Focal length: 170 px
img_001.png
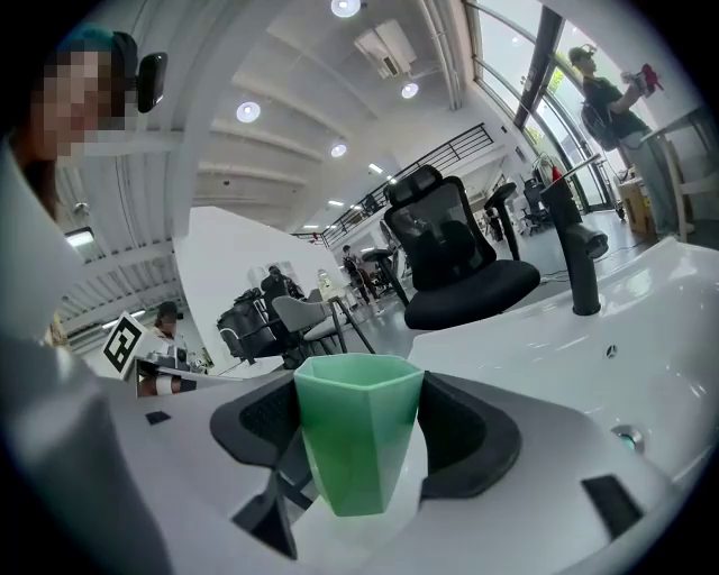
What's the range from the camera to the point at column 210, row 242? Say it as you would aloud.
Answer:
Two hundred forty-nine centimetres.
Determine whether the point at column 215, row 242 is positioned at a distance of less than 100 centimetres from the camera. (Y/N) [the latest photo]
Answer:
N.
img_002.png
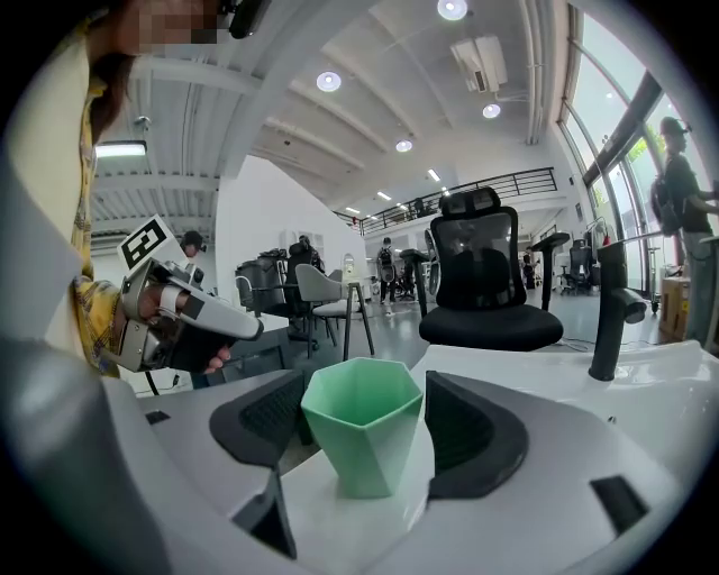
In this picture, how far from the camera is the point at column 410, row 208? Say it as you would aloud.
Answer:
Five hundred fifty-seven centimetres.
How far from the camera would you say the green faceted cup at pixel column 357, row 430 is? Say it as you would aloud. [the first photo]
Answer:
Six centimetres.
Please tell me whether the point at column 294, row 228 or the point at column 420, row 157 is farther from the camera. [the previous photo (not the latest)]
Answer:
The point at column 294, row 228.
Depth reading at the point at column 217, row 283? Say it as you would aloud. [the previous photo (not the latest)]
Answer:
Two hundred thirty-six centimetres.
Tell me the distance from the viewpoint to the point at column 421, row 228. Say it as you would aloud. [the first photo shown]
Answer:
Ninety-three centimetres.
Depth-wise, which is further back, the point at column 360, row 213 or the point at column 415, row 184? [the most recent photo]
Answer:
The point at column 360, row 213.
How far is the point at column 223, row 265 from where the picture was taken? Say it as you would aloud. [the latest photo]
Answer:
One hundred ninety-four centimetres.
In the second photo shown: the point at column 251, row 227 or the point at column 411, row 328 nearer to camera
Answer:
The point at column 411, row 328.
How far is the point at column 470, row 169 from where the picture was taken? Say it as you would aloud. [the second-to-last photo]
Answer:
Three hundred eighty-one centimetres.
